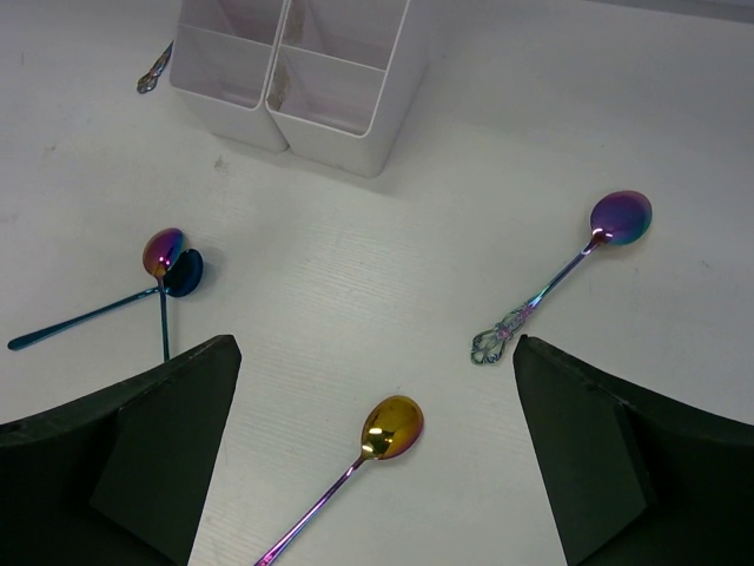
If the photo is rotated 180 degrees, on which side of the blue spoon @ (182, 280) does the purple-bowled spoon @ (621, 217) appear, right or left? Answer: left
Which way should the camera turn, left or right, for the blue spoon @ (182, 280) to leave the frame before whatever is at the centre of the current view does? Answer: right
